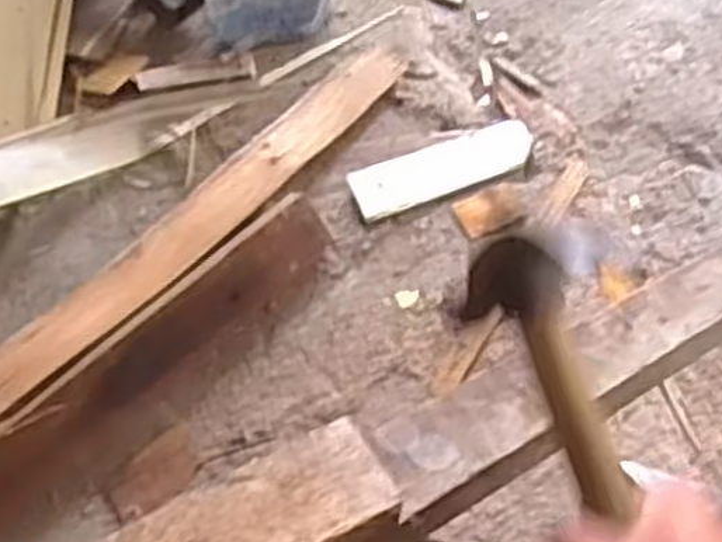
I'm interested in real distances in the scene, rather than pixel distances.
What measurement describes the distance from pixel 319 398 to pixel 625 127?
460 mm

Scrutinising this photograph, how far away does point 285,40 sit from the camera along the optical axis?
1141 mm

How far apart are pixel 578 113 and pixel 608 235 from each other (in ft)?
0.566

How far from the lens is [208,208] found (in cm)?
102.3

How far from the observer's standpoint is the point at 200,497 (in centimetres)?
53.2

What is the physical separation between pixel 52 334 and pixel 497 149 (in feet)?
1.557

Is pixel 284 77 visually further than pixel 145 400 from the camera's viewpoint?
Yes

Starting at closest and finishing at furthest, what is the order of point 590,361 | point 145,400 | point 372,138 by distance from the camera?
point 590,361 < point 145,400 < point 372,138

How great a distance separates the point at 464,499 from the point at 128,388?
41.5cm

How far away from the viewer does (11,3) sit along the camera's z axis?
1123 mm

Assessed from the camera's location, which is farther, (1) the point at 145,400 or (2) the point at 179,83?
(2) the point at 179,83

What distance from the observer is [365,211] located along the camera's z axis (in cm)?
101.8

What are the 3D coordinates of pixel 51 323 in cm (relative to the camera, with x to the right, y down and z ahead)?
(-28.4, 4.6, 94.6)

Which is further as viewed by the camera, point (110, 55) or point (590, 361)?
point (110, 55)

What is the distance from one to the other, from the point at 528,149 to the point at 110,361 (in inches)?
18.49

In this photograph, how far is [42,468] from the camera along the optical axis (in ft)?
2.983

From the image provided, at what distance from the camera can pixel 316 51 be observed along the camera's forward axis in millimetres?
1131

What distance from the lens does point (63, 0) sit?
113.4 centimetres

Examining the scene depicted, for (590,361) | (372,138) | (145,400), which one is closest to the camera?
(590,361)

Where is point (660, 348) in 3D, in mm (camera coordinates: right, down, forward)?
(214, 55, 697)

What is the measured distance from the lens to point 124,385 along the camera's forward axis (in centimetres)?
91.8

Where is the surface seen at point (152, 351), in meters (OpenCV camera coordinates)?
(-0.188, 0.071, 0.927)
